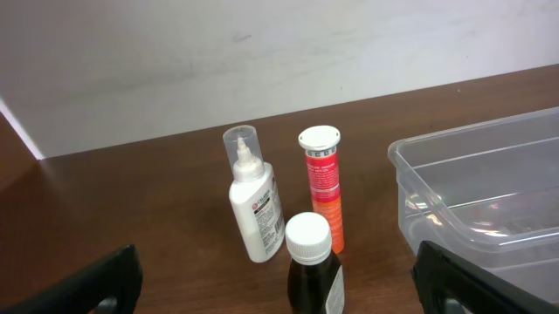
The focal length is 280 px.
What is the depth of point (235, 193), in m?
0.26
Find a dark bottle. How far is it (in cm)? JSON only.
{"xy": [315, 278], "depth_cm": 18.3}
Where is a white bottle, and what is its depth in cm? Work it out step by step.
Position in the image: (253, 191)
Edges: (229, 199), (276, 187)
Span in the image = √((276 - 229)² + (199 - 187)²) = 49 px
Real span ≈ 4.7 cm
Depth = focal length × real span / span in the image = 280 × 4.7 / 49 = 26.9 cm
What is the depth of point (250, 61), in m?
0.57
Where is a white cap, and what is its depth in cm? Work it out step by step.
Position in the image: (307, 228)
Edges: (308, 212), (308, 264)
Span in the image = 264 - 212 = 52 px
Real span ≈ 3.4 cm
Depth = focal length × real span / span in the image = 280 × 3.4 / 52 = 18.3 cm
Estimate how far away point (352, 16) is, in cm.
53.4
